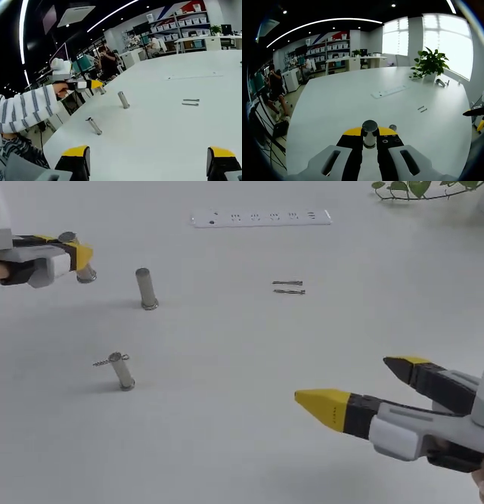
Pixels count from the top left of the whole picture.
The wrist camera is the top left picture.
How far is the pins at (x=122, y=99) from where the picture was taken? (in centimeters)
I'd estimate 39.9 centimeters.

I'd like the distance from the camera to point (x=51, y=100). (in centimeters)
30.6 centimeters, roughly.

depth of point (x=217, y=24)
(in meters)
Somewhere near 2.672 meters.

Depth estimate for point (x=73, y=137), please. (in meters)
Depth: 0.380 meters.

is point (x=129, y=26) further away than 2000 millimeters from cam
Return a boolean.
True

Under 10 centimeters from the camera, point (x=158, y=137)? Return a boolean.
False

